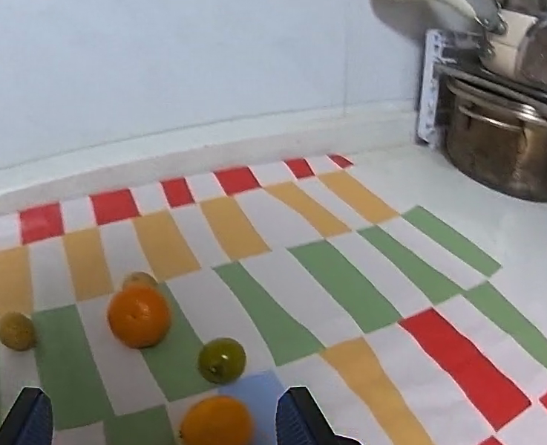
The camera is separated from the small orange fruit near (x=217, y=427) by 20.8 centimeters.
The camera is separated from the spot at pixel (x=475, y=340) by 30.4 centimeters.
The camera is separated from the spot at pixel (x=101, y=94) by 41.3 centimeters.
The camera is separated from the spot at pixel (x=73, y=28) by 36.9 centimeters.
